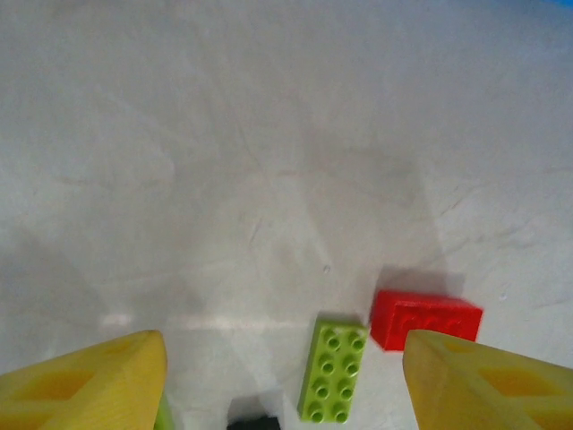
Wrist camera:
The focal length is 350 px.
Q: Is the red brick at (425,319) positioned to the left or right of the gripper in this frame?
A: Right.
Q: What lateral and vertical jog brings the TCP onto the line toward the green brick at (333,369)? Answer in mm.
A: Right: 31 millimetres and down: 101 millimetres.
Q: Would the green brick at (333,369) remain out ahead of the end effector after it moves 200 millimetres forward? (Y/N)
A: N.
Q: What is the remaining forward travel for the fingers to reach the red brick at (425,319)? Answer in mm.
A: 93 millimetres.
